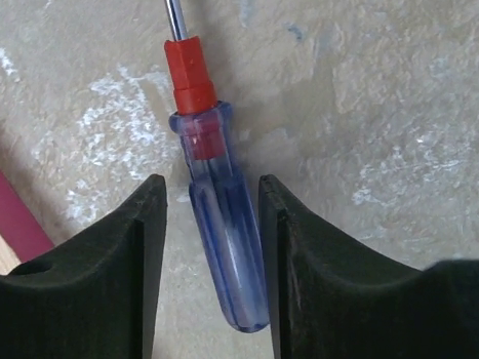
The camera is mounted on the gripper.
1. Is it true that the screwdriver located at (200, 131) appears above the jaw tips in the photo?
Yes.
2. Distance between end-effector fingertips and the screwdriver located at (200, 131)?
The separation between the fingertips and the screwdriver located at (200, 131) measures 0.022 metres.
